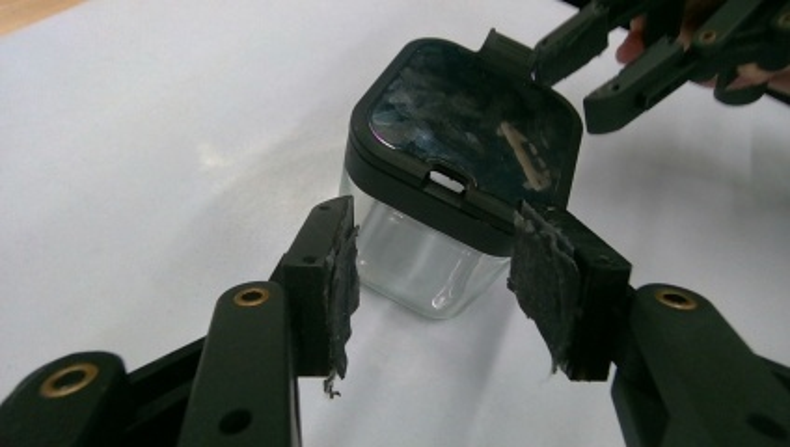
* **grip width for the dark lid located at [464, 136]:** 3.0 inches.
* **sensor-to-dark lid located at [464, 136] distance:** 5.4 inches.
